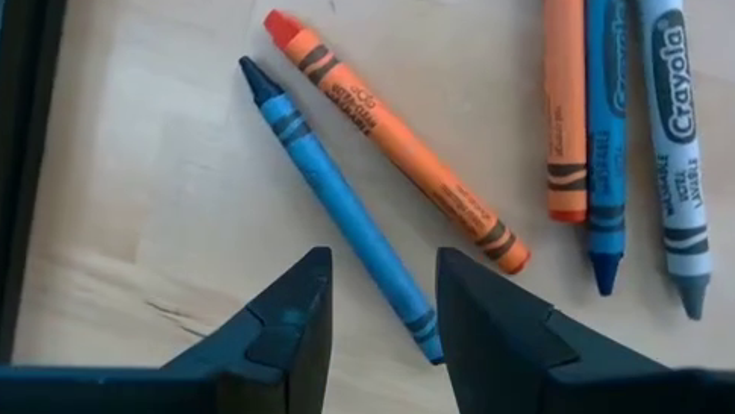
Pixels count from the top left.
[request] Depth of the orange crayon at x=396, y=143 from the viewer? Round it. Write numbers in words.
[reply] Twelve centimetres.
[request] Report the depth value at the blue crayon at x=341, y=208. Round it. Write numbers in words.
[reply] Twelve centimetres.
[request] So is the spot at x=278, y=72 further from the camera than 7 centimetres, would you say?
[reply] Yes.
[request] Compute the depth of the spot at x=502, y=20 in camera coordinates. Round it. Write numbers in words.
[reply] Eleven centimetres.
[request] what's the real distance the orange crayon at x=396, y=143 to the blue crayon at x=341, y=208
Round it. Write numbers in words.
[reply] Two centimetres.
